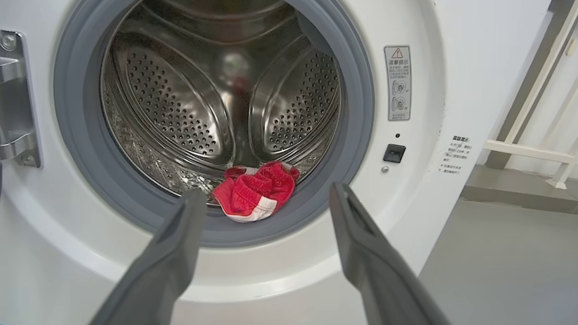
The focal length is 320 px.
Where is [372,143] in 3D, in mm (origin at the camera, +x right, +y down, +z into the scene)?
(90, -21, 343)

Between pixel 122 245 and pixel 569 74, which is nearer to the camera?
pixel 122 245

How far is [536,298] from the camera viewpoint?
2.723 ft

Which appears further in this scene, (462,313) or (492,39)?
(462,313)

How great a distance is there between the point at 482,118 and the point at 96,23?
37.3 centimetres

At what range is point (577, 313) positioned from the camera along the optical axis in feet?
2.65

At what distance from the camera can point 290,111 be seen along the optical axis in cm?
61.4

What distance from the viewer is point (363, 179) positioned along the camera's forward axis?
362mm

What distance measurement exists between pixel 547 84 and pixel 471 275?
2.719ft

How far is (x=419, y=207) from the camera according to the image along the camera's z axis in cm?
36.6

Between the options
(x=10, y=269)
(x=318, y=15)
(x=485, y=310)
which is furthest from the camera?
(x=485, y=310)

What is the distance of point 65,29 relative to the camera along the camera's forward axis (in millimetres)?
247

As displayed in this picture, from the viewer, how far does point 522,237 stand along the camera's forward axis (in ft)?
3.50

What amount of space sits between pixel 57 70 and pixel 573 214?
67.07 inches

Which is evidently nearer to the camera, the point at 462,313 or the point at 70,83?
the point at 70,83

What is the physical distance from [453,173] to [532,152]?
1.24m

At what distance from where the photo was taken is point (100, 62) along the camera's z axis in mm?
279

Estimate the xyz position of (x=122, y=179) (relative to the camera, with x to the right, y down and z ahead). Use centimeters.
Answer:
(-18.5, 1.9, 34.3)

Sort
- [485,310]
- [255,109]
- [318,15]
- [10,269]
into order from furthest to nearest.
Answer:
1. [485,310]
2. [255,109]
3. [10,269]
4. [318,15]

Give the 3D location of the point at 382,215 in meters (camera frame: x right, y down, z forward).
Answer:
(0.110, 0.062, 0.385)

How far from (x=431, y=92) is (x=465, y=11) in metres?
0.08

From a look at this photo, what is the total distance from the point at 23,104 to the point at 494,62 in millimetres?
439
